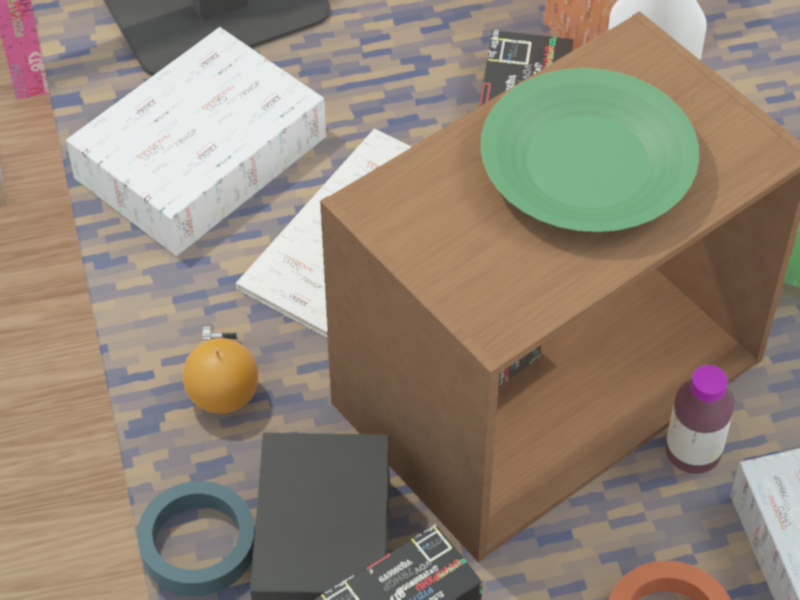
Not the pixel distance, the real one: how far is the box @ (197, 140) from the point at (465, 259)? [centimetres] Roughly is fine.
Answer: 48
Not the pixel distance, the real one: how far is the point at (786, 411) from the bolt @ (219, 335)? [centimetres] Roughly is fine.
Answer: 54
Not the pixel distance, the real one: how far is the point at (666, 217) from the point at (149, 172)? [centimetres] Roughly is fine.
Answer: 57
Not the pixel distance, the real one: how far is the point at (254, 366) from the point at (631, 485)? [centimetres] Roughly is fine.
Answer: 36
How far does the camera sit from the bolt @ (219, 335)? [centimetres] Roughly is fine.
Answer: 175
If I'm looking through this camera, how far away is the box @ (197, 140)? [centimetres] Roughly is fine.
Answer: 183
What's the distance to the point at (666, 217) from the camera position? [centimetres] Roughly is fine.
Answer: 147
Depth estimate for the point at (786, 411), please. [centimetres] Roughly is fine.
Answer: 171
